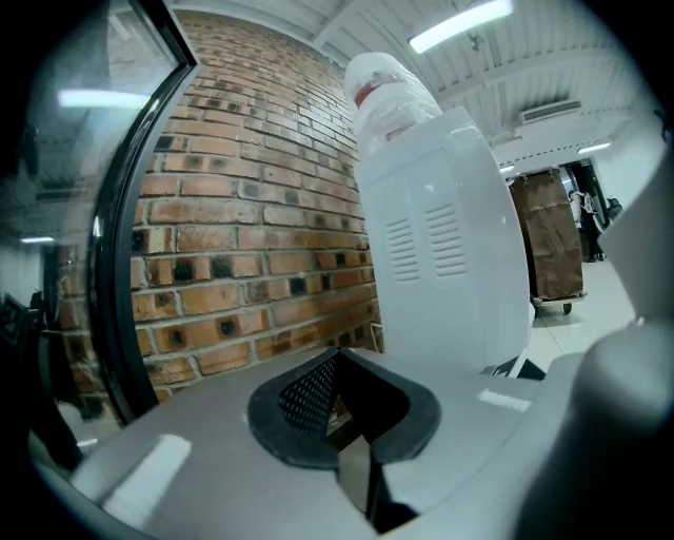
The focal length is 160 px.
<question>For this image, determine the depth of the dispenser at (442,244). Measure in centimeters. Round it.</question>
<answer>24 cm</answer>
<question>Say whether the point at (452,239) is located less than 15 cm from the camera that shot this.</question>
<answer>no</answer>
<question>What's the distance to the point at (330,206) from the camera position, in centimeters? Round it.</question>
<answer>49 cm</answer>
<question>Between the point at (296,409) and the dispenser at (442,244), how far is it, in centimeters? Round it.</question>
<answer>29 cm</answer>
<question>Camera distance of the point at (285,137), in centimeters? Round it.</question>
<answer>41 cm</answer>
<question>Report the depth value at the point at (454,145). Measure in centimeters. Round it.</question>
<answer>19 cm</answer>
